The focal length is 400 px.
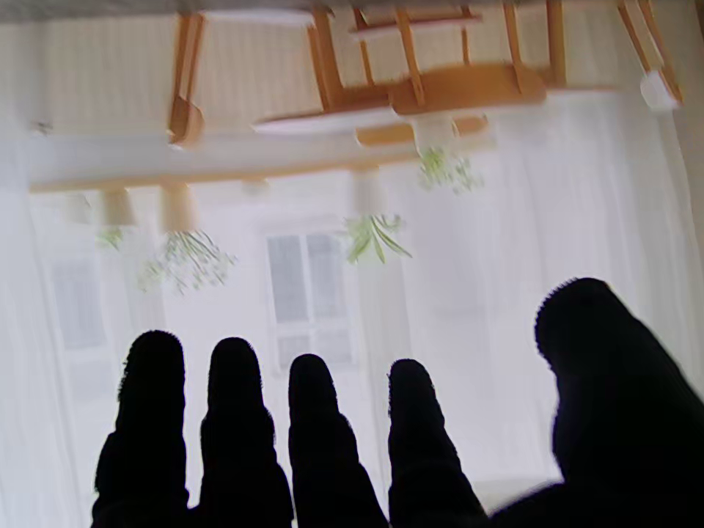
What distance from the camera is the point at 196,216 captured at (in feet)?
1.369

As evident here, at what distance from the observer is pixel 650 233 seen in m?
0.455

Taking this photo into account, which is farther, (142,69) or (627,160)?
(627,160)

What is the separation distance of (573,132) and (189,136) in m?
0.423

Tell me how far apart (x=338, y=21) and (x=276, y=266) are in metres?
0.283

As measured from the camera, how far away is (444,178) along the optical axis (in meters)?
0.443

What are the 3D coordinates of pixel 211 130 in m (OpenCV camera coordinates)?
(-0.147, -0.140, 0.418)

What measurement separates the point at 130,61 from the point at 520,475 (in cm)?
59.3

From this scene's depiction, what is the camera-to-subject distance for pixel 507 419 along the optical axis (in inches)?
16.99

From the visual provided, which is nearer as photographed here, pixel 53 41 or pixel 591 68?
pixel 53 41

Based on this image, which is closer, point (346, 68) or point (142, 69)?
point (142, 69)

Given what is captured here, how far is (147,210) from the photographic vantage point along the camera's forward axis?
1.336 feet

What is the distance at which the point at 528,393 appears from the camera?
0.435 m

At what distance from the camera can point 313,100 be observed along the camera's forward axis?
0.441 metres

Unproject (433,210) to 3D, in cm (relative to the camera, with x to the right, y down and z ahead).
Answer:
(8.9, -5.8, 44.0)

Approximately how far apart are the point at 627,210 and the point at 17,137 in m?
0.642

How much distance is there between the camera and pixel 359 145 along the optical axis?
1.452 feet

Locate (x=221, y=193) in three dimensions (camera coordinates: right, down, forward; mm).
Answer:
(-137, -74, 421)

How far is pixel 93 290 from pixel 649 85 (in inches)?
26.02

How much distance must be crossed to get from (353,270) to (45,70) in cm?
36.2

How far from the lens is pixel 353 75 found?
0.450 meters
